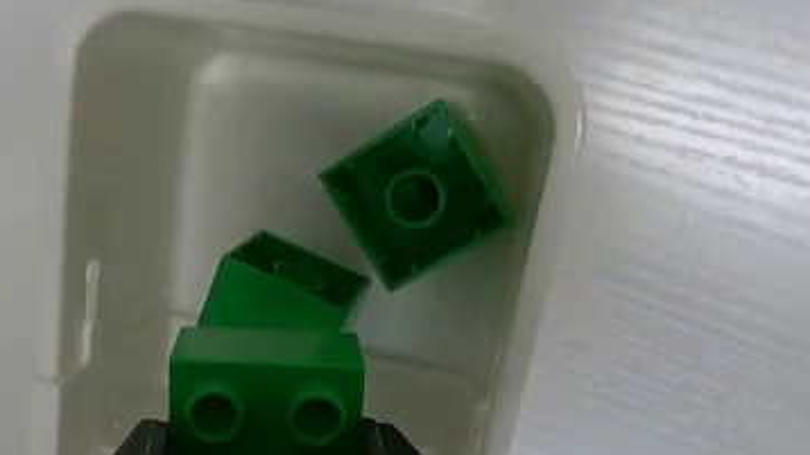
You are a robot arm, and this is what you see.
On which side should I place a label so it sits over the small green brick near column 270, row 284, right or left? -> left
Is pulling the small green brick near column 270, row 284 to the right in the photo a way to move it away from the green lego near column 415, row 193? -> no
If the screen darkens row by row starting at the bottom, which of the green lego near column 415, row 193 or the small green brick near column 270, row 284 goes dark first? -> the small green brick
